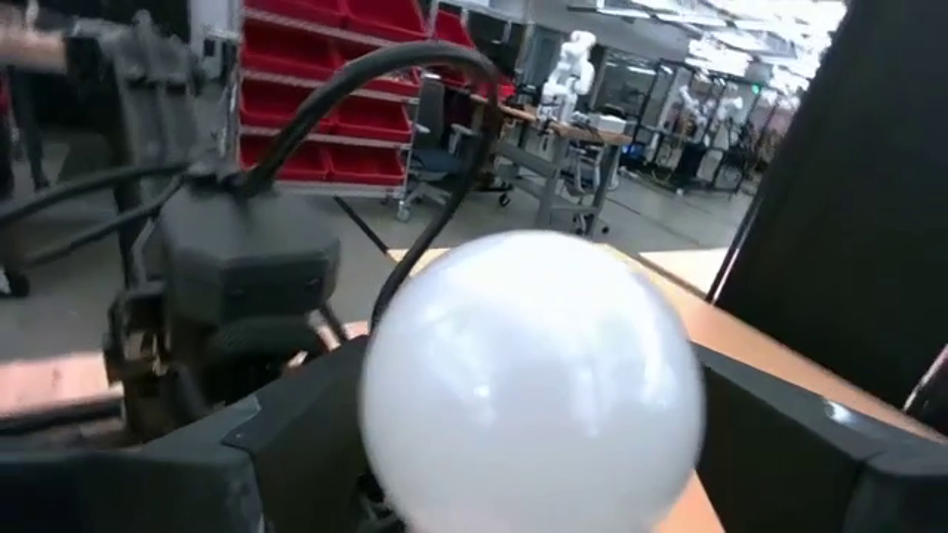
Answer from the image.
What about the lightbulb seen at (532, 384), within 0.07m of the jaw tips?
Yes
